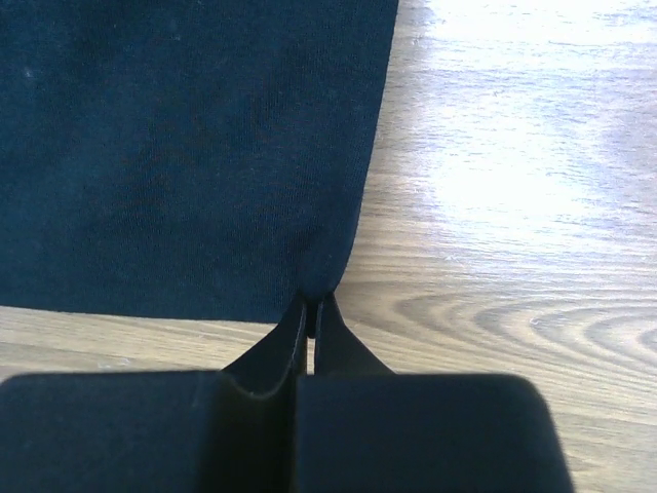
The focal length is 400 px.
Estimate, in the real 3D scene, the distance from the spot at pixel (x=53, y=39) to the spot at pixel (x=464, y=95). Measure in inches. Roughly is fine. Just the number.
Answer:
5
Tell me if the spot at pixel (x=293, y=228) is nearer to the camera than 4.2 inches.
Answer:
No.
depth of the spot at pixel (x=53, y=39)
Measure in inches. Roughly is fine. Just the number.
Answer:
4
